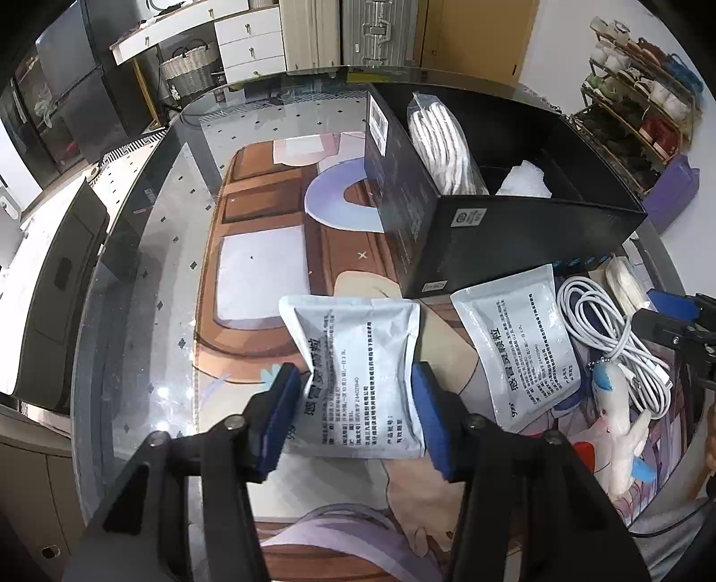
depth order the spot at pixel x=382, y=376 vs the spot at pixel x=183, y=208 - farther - The spot at pixel x=183, y=208.
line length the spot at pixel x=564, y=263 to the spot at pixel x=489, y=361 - 3 in.
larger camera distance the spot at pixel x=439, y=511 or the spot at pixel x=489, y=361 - The spot at pixel x=489, y=361.
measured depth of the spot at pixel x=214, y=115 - 13 in.
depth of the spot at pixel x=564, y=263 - 5 in.
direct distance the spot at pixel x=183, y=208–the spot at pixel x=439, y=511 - 11 in.
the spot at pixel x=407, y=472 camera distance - 4 in.
